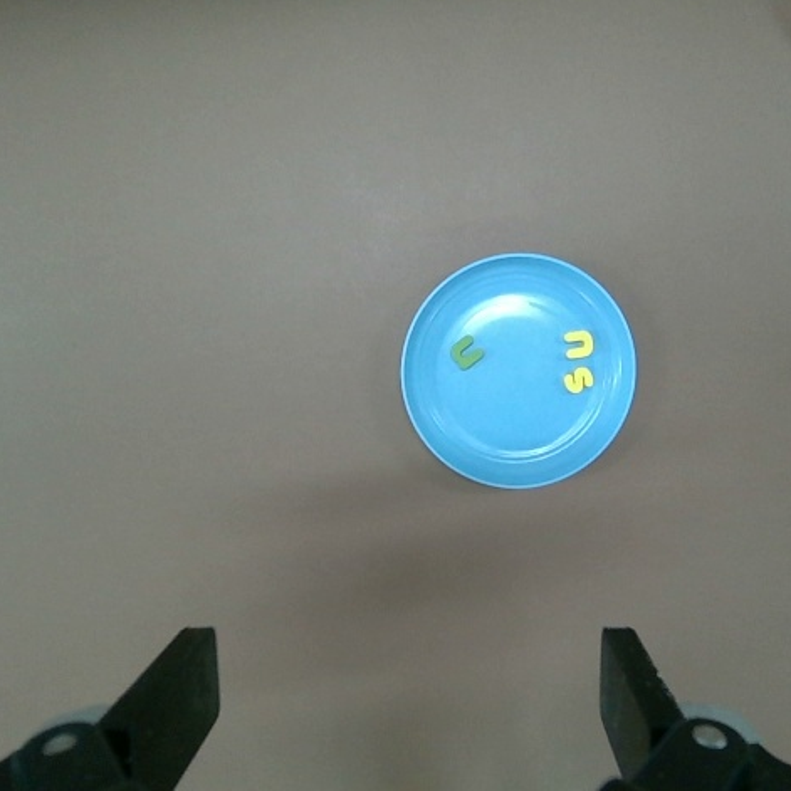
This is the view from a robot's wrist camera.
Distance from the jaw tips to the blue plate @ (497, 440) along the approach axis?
40.5 cm.
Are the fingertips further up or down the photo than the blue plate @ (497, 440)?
Down.
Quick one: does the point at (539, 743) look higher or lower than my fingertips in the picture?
Lower.
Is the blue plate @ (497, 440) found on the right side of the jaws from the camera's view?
Yes.
